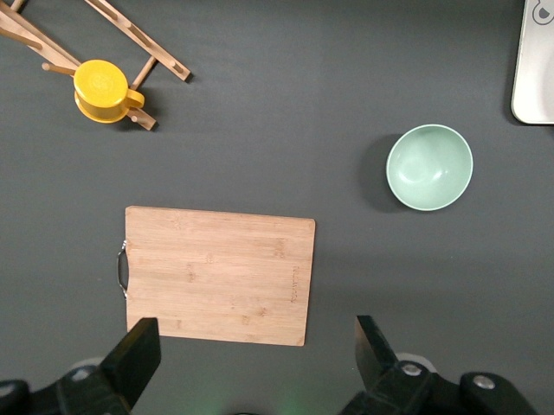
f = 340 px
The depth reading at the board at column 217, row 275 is 59.8 cm.
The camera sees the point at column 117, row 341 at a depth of 63.5 cm.
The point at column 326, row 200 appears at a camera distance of 58.7 cm.
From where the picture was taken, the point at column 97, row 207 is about 59.3 cm away.
